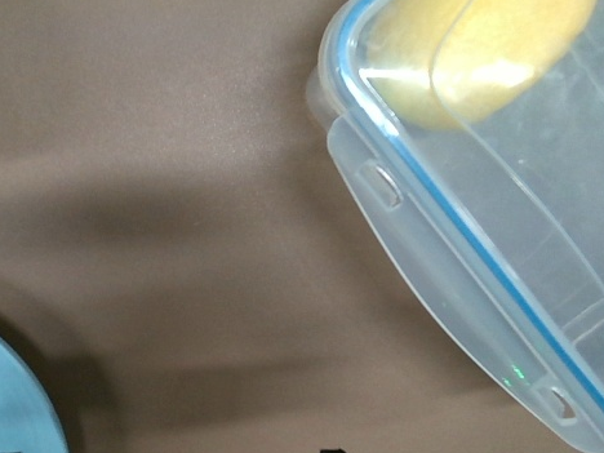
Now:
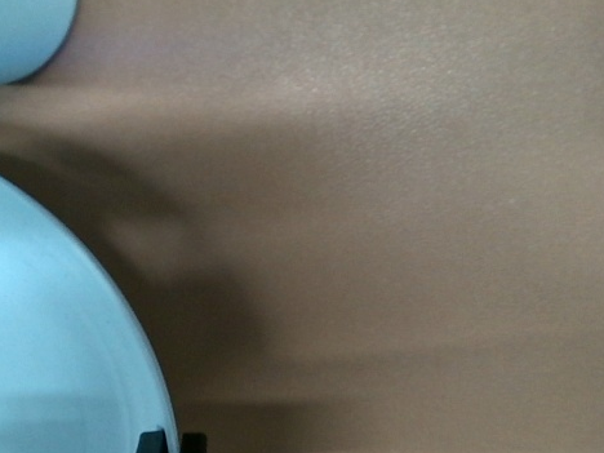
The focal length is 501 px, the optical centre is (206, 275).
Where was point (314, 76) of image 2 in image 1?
[66, 148]
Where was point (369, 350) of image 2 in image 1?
[122, 324]
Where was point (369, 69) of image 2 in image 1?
[100, 143]
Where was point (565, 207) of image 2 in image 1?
[230, 226]
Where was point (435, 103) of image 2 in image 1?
[142, 164]
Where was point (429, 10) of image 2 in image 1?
[131, 109]
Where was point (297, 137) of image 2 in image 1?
[60, 186]
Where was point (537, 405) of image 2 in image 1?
[236, 357]
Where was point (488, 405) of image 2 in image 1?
[205, 358]
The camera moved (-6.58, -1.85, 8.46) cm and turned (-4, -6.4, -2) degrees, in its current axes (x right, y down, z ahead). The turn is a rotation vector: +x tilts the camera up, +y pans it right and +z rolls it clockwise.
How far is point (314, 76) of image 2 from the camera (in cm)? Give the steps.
Match in image 1: (66, 148)
Lens distortion: small
Corrected for the turn = (66, 148) rotated by (4, 6.4, 2) degrees = (128, 110)
Parallax in x = 128 - 314 = -186 px
Pixels from centre = 128 - 206 = -78 px
Depth = (focal length * move right - pixels from centre * move ahead) / parallax = (501 * (-6.58) - (-78) * 8.46) / (-186) = (-3296.58 - (-659.88)) / (-186) = -2636.7 / (-186) = 14.2 cm
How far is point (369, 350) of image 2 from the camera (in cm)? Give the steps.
Match in image 1: (122, 324)
Lens distortion: small
Corrected for the turn = (122, 324) rotated by (4, 6.4, 2) degrees = (178, 287)
Parallax in x = 178 - 369 = -191 px
Pixels from centre = 178 - 206 = -28 px
Depth = (focal length * move right - pixels from centre * move ahead) / parallax = (501 * (-6.58) - (-28) * 8.46) / (-191) = (-3296.58 - (-236.88)) / (-191) = -3059.7 / (-191) = 16.0 cm
